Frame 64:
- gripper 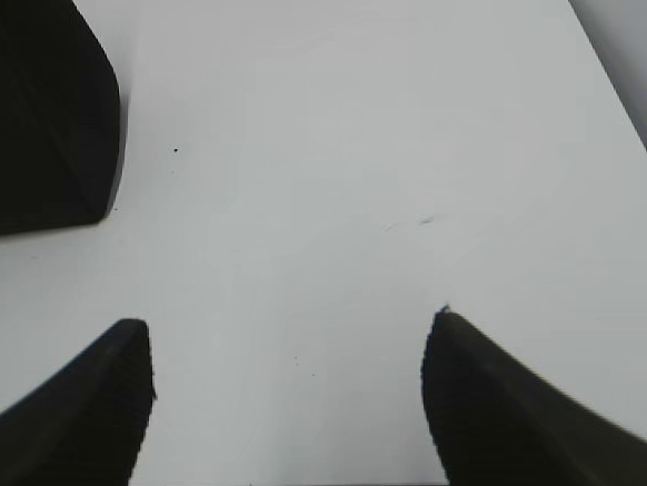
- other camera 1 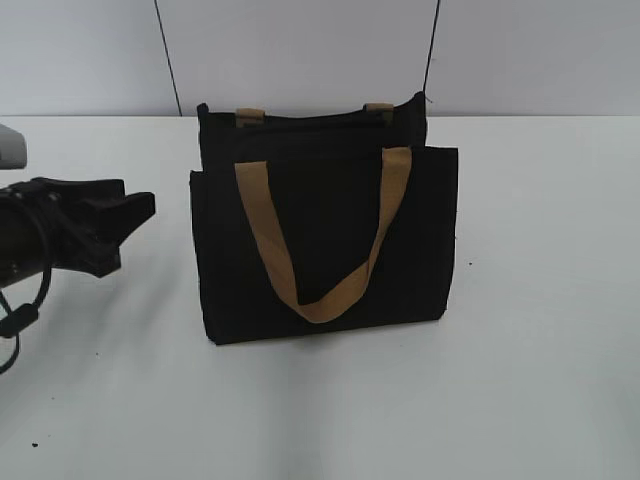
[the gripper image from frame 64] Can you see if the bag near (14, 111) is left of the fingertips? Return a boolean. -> True
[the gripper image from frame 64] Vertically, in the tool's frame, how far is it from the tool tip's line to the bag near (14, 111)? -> Nudge it 0.7 centimetres up.
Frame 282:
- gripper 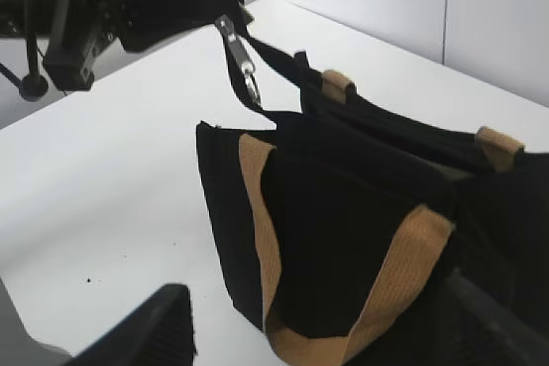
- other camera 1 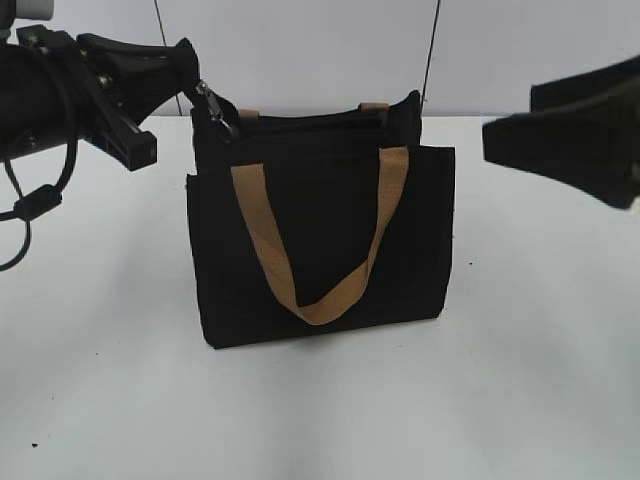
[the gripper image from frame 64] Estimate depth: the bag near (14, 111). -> Maybe 34.9 centimetres.
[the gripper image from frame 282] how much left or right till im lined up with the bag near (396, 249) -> Around 4.6 centimetres to the right.
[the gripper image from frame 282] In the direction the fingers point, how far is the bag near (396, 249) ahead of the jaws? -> 12.6 centimetres in the pointing direction.
